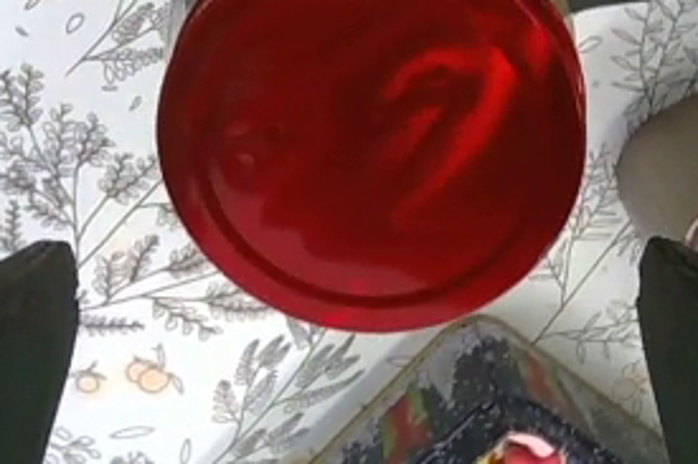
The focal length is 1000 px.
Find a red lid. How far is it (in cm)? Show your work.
Pixel: (371, 115)
Edges: (161, 95), (585, 95)
Size in the image = 585 − 161 = 424 px
Actual size ≈ 6.0 cm
Distance = focal length × actual size ÷ size in the image = 1000 × 6.0 ÷ 424 = 14.2 cm
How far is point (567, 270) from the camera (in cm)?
30.8
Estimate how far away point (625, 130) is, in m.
0.291
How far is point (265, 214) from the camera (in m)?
0.147
